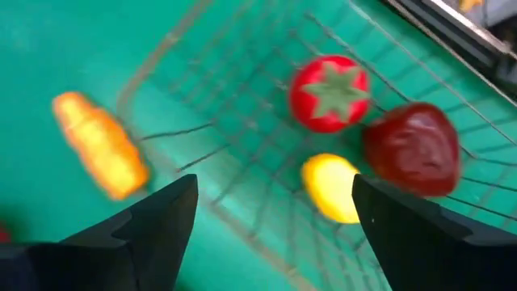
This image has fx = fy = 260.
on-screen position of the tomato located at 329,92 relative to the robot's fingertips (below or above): above
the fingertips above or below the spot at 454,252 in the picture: above
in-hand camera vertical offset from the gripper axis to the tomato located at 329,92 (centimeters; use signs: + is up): 2.1
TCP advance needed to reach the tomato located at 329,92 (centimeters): 11.5
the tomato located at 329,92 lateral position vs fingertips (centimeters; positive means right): 4.6
